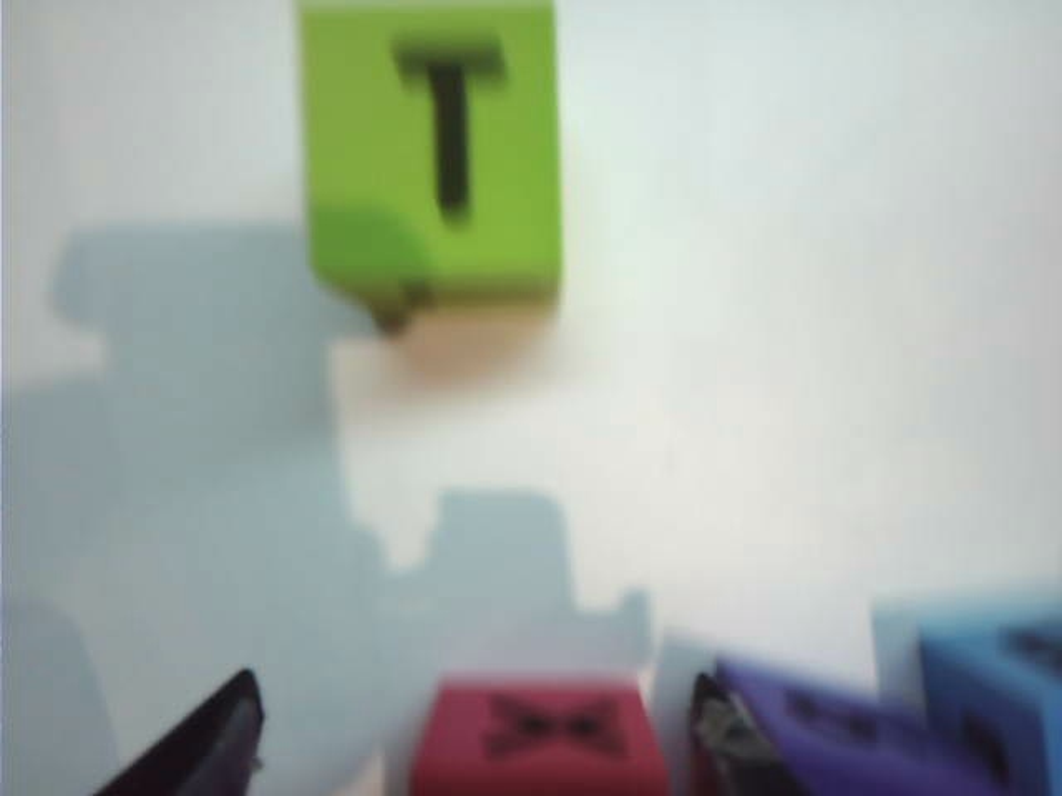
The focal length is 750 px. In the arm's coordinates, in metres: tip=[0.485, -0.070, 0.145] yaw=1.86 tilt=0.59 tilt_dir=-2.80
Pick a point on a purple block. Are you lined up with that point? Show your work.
Purple block: at (847, 745)
Spot straight below the gripper: (521, 579)
Offset right in the image ≈ 0.070 m
Offset up in the image ≈ -0.026 m
Image right, in the arm's axes = (cos(yaw), sin(yaw)) = (cos(1.86), sin(1.86)) = (-0.285, 0.958)
Image up, in the arm's axes = (-sin(yaw), cos(yaw)) = (-0.958, -0.285)
Move = offset right × image right + offset up × image up = 0.070 × (-0.285, 0.958) + (-0.026) × (-0.958, -0.285) = (0.005, 0.074) m
Target = tip + move = (0.485, -0.070) + (0.005, 0.074) = (0.490, 0.004) m
Distance to move = √(0.005² + 0.074²) = 0.074 m
Lined up (within 0.02 m)? 0.074 ≥ 0.02, so no
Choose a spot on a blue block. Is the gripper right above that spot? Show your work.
Blue block: at (989, 672)
Spot straight below the gripper: (521, 579)
Offset right in the image ≈ 0.104 m
Offset up in the image ≈ -0.013 m
Image right, in the arm's axes = (cos(yaw), sin(yaw)) = (cos(1.86), sin(1.86)) = (-0.285, 0.958)
Image up, in the arm's axes = (-sin(yaw), cos(yaw)) = (-0.958, -0.285)
Move = offset right × image right + offset up × image up = 0.104 × (-0.285, 0.958) + (-0.013) × (-0.958, -0.285) = (-0.017, 0.103) m
Target = tip + move = (0.485, -0.070) + (-0.017, 0.103) = (0.468, 0.033) m
Distance to move = √((-0.017)² + 0.103²) = 0.104 m
Lined up (within 0.02 m)? 0.104 ≥ 0.02, so no
